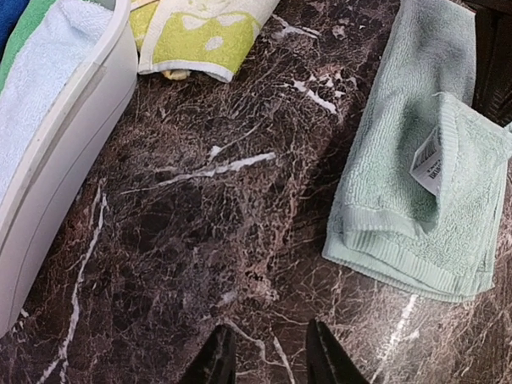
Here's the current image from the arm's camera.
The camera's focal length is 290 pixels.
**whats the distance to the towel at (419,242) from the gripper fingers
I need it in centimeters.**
12.0

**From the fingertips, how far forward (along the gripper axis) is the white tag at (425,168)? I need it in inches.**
3.0

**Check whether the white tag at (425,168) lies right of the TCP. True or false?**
true

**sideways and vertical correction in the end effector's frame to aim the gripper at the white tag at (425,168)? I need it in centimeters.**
right: 8.9 and up: 3.4

